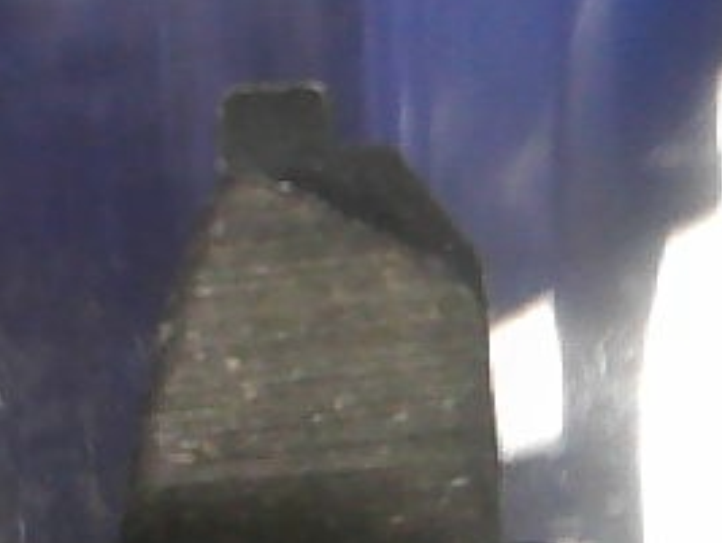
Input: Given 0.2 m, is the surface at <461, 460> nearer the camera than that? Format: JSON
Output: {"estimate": true}
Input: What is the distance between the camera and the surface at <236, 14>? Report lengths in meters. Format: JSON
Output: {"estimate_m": 0.501}
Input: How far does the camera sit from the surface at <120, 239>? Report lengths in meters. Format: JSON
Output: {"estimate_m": 0.429}
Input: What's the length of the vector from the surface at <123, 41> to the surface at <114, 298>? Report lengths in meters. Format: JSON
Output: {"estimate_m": 0.115}
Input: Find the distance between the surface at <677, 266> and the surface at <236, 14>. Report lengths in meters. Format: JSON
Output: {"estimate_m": 0.186}
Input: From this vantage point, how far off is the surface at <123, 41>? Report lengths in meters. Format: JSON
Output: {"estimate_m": 0.483}
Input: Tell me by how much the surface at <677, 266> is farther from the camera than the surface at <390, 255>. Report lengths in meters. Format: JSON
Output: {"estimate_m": 0.346}
